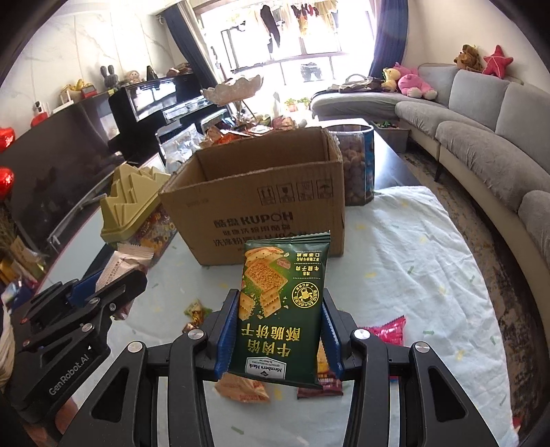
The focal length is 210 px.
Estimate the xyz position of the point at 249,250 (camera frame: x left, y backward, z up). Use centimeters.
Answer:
(1.7, -12.2, -0.8)

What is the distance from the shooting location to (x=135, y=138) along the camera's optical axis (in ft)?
4.528

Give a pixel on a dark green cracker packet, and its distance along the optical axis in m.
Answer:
(282, 309), 0.100 m

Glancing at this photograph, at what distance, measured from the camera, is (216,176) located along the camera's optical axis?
37.6 cm

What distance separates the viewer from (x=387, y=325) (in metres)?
0.193

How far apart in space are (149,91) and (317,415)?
90.91 inches

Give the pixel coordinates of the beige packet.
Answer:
(120, 268)

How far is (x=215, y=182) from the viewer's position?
22.2cm

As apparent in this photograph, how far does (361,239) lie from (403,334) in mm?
162

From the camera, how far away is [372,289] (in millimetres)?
247

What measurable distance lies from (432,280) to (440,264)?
0.037m

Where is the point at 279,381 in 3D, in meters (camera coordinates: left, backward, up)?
(-0.001, -0.084, -0.068)

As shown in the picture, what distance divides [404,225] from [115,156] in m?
2.128

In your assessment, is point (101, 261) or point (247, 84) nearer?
point (247, 84)

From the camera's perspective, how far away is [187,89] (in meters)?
1.994

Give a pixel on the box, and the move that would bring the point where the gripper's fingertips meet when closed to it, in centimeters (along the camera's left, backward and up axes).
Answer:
(254, 213), offset (2.9, -12.2, 6.4)

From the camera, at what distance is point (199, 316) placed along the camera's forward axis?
9.91 inches

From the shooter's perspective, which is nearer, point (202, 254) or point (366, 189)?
point (202, 254)

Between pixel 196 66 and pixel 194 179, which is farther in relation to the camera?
pixel 196 66

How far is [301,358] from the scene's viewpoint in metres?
0.086
